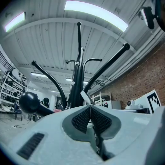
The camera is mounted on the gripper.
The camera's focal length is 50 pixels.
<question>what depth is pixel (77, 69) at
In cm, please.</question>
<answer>Depth: 18.6 centimetres.</answer>
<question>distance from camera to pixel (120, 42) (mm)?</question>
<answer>Its depth is about 920 millimetres.</answer>
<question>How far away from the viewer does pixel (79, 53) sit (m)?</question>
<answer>Pixel (79, 53) sits about 0.220 metres away.</answer>
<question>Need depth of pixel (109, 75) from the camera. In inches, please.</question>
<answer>It's roughly 98.0 inches from the lens.</answer>
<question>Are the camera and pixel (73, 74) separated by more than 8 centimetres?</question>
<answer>yep</answer>
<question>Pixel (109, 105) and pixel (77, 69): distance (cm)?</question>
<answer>The distance is about 187.8 centimetres.</answer>
